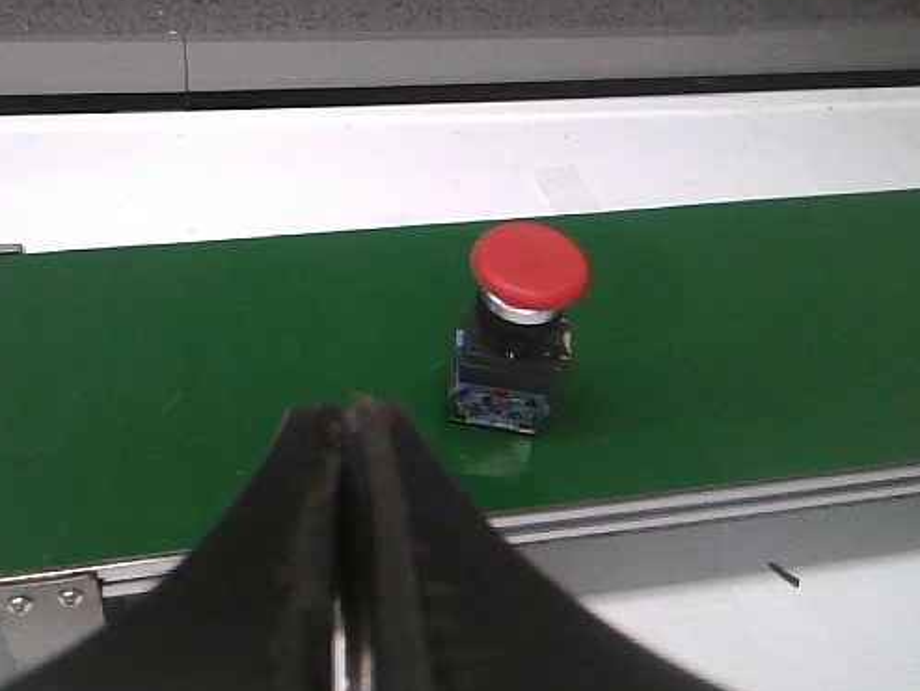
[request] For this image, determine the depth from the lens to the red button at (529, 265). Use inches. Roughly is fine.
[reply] 12 in
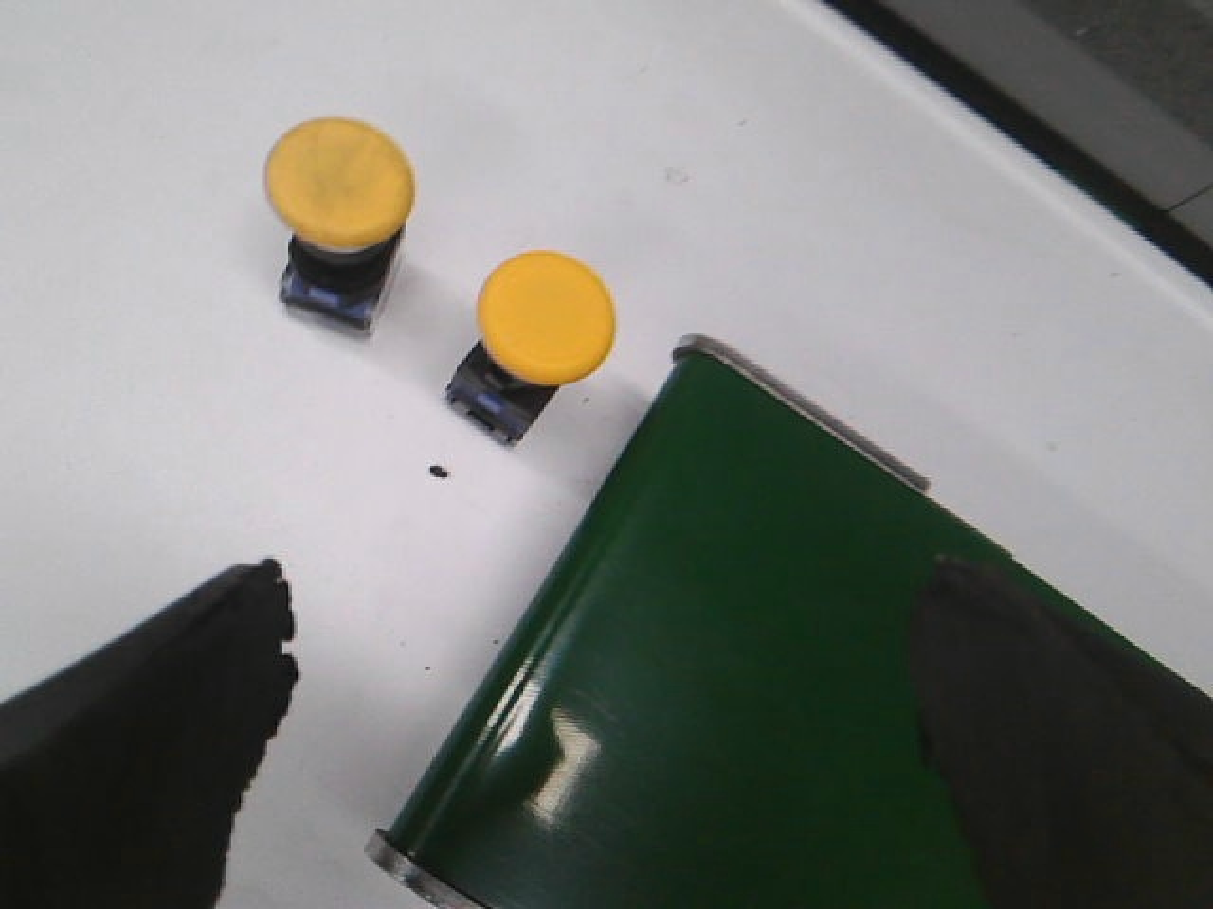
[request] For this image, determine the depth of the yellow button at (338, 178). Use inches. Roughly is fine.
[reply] 10 in
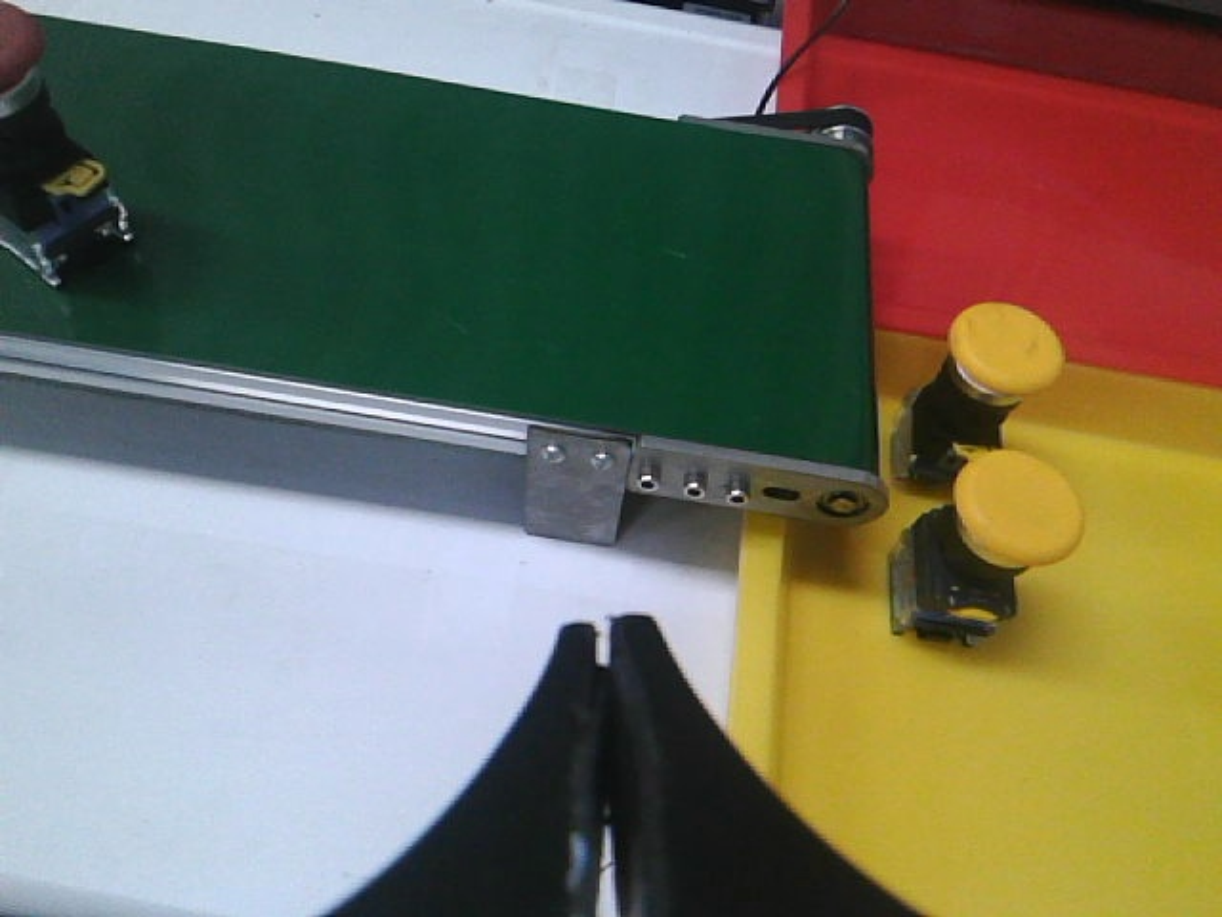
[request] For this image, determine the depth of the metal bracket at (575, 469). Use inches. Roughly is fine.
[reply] 12 in
